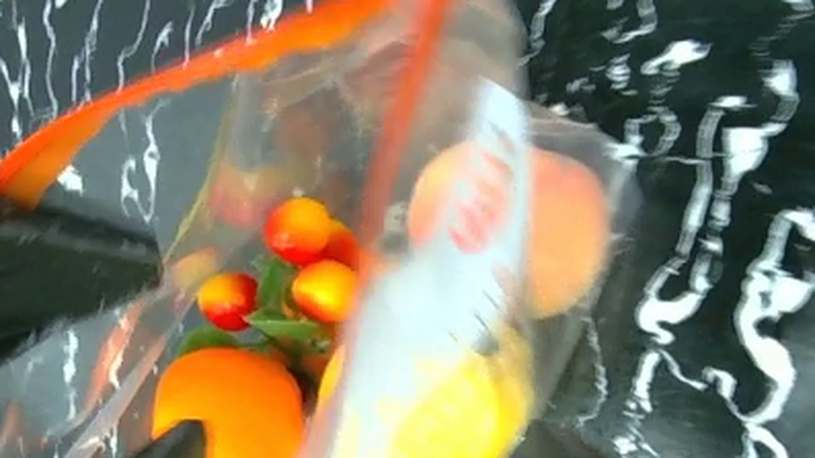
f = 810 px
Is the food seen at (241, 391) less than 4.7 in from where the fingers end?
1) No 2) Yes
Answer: 1)
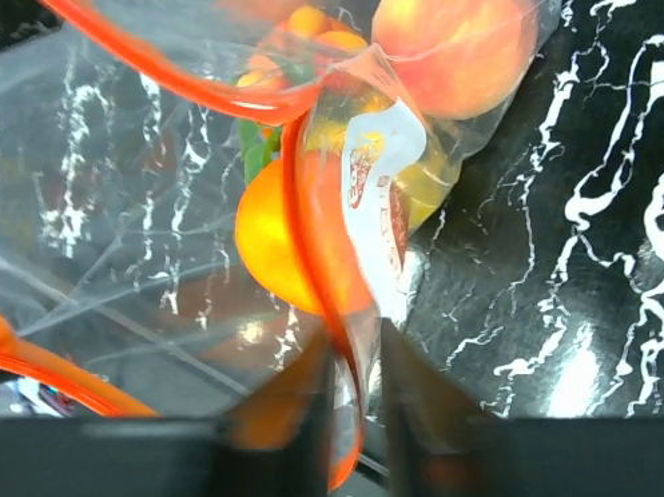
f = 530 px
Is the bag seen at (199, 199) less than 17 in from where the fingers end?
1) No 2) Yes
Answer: 2)
